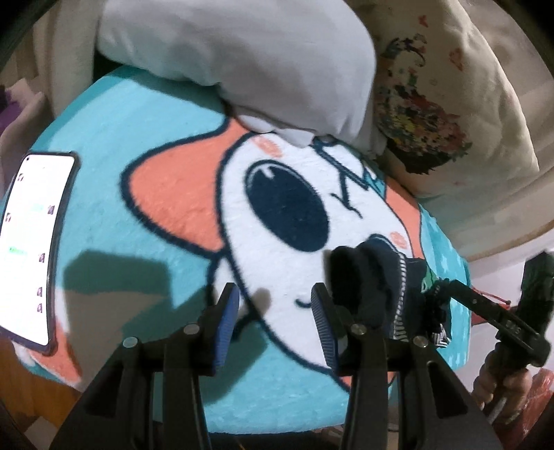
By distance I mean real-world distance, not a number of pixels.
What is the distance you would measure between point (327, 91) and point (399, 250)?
0.239 metres

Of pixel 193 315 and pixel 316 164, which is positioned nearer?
pixel 193 315

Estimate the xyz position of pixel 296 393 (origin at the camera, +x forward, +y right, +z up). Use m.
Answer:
(0.142, 0.018, -0.137)

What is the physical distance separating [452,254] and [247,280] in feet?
2.001

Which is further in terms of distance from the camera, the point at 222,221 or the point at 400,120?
the point at 400,120

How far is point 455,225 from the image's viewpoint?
45.2 cm

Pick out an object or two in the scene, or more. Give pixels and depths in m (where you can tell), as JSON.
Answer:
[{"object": "pants", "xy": [377, 280]}, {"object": "white pillow", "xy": [242, 58], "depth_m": 0.134}, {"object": "printed cream pillow", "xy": [432, 103], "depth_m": 0.165}, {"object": "red bag", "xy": [533, 395]}, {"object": "cartoon blanket", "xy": [145, 221], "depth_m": 0.131}, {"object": "phone", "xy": [35, 245]}]

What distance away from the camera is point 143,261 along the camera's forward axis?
12.3cm

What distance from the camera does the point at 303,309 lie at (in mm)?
172

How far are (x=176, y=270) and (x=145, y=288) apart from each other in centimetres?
2.6

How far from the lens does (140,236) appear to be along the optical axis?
0.126 metres

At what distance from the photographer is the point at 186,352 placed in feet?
0.199

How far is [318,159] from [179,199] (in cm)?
17.2

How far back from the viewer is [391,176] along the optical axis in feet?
1.113

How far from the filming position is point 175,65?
138 millimetres

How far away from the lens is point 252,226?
0.570ft

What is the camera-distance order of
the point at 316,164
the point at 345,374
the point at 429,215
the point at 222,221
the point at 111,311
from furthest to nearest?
1. the point at 429,215
2. the point at 316,164
3. the point at 222,221
4. the point at 111,311
5. the point at 345,374

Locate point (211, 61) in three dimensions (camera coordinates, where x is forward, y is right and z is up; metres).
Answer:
(0.136, -0.056, 0.149)
